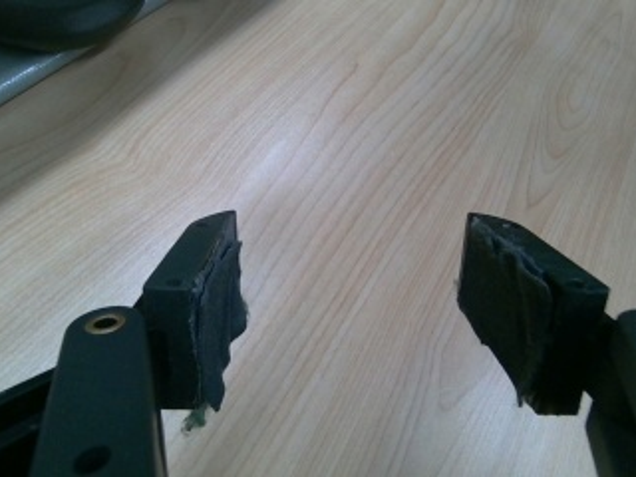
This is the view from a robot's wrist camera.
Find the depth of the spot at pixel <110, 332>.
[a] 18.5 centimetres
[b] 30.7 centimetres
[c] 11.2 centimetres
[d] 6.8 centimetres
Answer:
[d]
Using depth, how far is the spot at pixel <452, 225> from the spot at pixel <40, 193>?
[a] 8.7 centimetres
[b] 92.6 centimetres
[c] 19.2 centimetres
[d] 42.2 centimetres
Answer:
[c]
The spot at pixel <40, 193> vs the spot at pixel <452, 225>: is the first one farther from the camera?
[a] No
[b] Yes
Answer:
[a]
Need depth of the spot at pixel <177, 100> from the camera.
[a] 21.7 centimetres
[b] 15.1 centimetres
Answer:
[a]
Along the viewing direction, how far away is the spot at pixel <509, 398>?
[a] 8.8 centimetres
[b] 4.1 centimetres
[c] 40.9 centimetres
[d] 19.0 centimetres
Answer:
[d]
